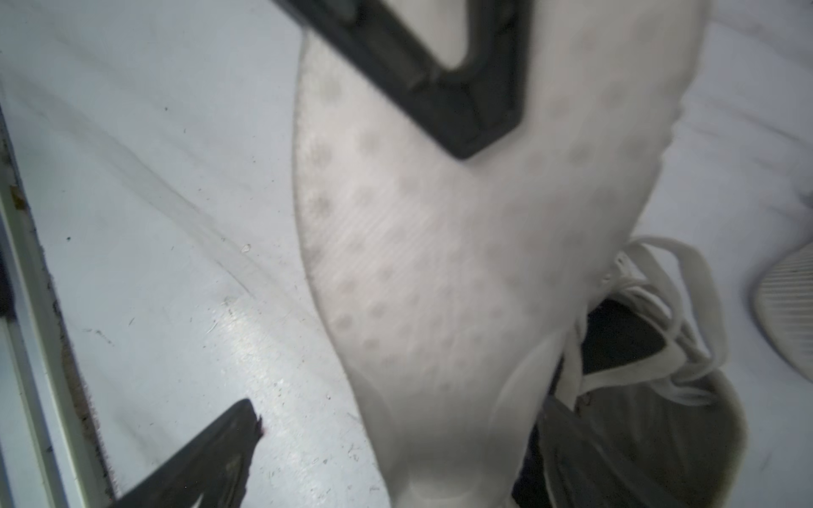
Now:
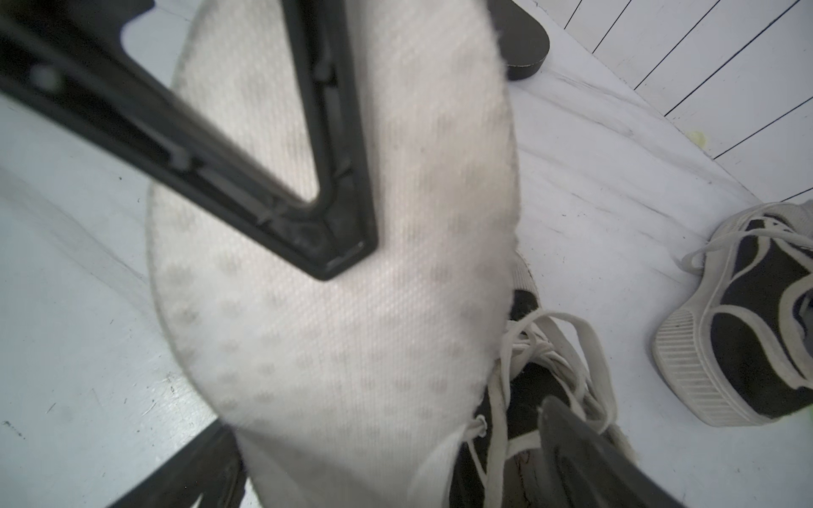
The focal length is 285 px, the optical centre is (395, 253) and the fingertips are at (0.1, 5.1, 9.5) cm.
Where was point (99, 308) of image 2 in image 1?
[159, 234]
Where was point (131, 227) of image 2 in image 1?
[180, 158]
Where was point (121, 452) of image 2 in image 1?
[191, 363]
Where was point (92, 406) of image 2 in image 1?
[164, 322]
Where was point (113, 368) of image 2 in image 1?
[177, 290]
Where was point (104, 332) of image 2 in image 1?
[167, 257]
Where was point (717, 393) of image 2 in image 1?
out of view
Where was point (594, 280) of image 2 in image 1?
[686, 217]
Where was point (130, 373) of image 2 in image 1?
[192, 295]
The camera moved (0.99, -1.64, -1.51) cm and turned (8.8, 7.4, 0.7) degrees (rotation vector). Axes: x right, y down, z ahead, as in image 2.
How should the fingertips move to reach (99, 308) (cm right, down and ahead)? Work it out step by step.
Same point in image 1: (159, 234)
Lens distortion: small, but non-square pixels can throw off triangulation
Depth ≈ 21.0 cm
Right of the camera ≈ -21.8 cm
Down from the camera ≈ 3.8 cm
Offset = (right, down, depth) - fingertips = (-21.8, 3.8, 21.0) - (0.1, 5.1, 9.5) = (-21.9, -1.3, 11.5) cm
Is that point where the fingertips would close? no
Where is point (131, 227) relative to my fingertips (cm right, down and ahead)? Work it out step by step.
Same point in image 1: (180, 158)
Lens distortion: small, but non-square pixels can throw off triangulation
Depth ≈ 23.6 cm
Right of the camera ≈ -21.9 cm
Down from the camera ≈ -2.0 cm
Offset = (right, down, depth) - fingertips = (-21.9, -2.0, 23.6) - (0.1, 5.1, 9.5) = (-22.0, -7.1, 14.1) cm
Is that point where the fingertips would close? no
